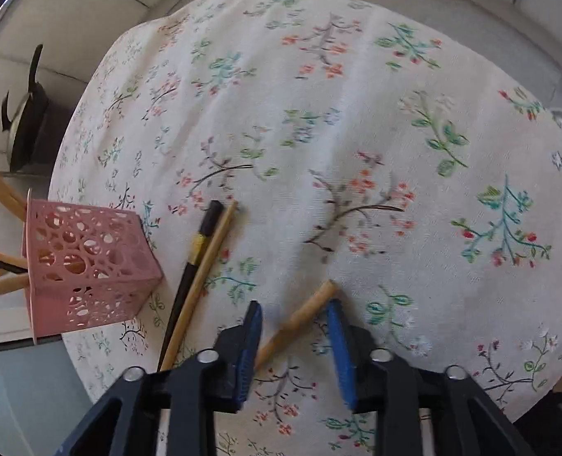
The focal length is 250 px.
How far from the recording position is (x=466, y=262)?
90 millimetres

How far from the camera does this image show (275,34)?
5.52 inches

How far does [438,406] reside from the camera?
0.180ft

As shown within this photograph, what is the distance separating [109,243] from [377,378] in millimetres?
174

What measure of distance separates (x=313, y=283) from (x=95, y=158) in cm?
28.2

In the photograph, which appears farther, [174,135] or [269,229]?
[174,135]

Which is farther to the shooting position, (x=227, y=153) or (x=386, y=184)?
(x=227, y=153)

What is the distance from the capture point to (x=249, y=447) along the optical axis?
0.13 metres

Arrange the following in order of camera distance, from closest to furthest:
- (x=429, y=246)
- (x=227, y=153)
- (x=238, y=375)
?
1. (x=238, y=375)
2. (x=429, y=246)
3. (x=227, y=153)

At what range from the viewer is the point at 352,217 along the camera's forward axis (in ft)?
0.38

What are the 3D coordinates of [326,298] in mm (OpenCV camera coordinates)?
(21, 33, 116)

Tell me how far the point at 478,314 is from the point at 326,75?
0.15m

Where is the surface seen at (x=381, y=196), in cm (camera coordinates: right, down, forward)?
(4.6, -1.5, 11.0)

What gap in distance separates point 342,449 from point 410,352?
7.8 centimetres

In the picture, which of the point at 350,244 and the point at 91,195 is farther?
the point at 91,195

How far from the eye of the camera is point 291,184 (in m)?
0.13

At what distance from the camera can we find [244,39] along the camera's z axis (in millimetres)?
152

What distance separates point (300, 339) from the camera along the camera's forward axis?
0.12 m

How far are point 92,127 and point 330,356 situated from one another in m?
0.36

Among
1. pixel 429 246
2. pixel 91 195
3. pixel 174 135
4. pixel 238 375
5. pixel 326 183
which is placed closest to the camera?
pixel 238 375

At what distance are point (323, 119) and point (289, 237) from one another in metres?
0.06

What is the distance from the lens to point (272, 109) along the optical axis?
13.6cm

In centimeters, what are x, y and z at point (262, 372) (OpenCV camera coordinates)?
(-1.2, 8.4, 13.1)
